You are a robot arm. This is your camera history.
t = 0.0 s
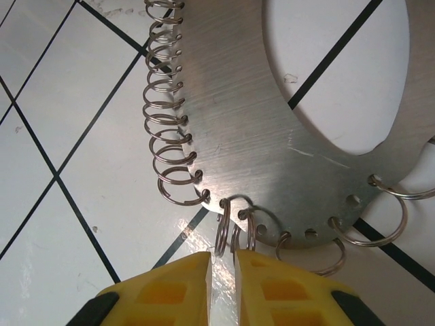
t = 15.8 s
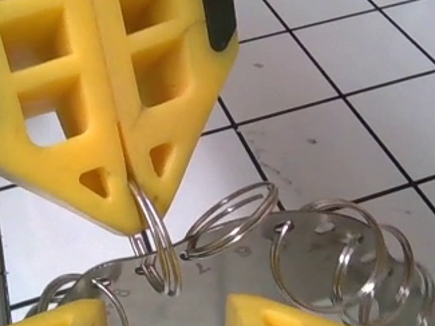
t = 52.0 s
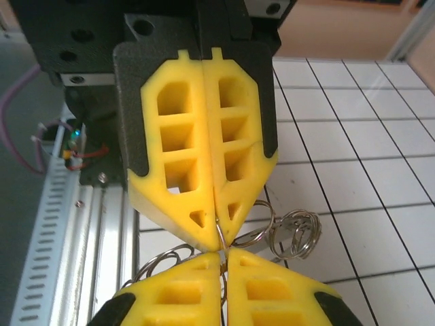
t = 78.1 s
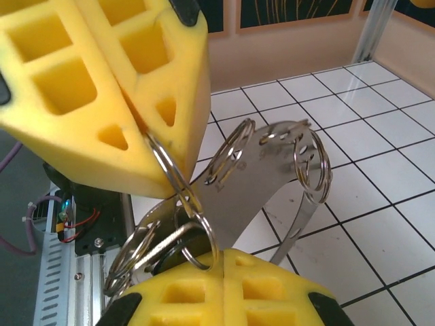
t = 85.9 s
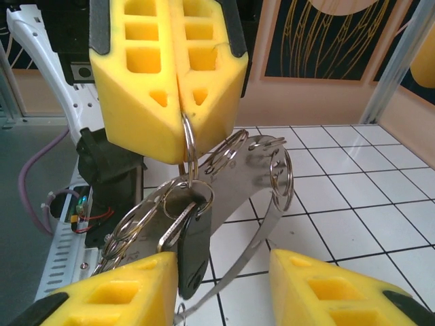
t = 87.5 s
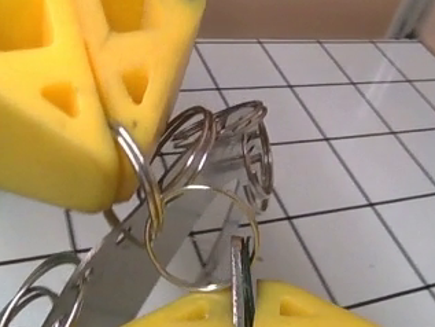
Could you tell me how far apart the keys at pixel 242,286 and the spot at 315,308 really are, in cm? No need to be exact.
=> 1 centimeter
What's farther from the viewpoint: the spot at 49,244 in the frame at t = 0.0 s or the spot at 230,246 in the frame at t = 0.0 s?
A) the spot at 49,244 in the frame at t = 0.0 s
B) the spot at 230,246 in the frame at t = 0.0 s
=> A
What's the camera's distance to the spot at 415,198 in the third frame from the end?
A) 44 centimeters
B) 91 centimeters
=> A
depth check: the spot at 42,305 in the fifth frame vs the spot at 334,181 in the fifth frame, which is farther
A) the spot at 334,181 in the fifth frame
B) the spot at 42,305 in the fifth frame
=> A
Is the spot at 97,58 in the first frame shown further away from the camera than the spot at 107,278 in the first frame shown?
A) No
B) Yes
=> B
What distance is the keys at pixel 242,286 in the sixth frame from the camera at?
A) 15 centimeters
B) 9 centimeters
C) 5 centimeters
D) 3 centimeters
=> B
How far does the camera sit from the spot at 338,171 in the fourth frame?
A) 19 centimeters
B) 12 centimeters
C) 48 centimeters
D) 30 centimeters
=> C
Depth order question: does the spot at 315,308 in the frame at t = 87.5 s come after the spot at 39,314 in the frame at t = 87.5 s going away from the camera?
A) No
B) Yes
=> A
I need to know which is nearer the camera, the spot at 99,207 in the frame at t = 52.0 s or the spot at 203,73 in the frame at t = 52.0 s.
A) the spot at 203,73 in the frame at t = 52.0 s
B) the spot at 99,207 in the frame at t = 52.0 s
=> A
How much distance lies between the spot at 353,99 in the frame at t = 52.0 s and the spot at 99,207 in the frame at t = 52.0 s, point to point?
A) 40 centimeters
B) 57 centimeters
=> B
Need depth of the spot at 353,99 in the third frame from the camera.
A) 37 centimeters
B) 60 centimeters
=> B
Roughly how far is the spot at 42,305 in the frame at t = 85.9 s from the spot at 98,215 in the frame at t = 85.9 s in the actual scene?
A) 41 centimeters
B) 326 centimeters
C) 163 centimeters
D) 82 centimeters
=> A
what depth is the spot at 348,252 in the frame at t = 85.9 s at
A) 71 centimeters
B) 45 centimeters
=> B
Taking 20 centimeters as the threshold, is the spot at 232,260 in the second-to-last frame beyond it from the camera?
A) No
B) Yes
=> B
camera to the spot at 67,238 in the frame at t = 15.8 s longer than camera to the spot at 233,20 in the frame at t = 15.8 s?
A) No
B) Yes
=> B
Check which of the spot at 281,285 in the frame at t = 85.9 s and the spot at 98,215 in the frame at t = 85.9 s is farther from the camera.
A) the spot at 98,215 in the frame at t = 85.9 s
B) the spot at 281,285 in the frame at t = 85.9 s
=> A
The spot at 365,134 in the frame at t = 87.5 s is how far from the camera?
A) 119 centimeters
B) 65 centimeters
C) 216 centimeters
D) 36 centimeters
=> B
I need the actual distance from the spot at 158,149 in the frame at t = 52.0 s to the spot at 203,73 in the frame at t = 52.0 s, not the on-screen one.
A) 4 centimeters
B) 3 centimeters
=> B
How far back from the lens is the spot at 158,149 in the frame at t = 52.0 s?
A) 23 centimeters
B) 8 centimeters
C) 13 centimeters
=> B
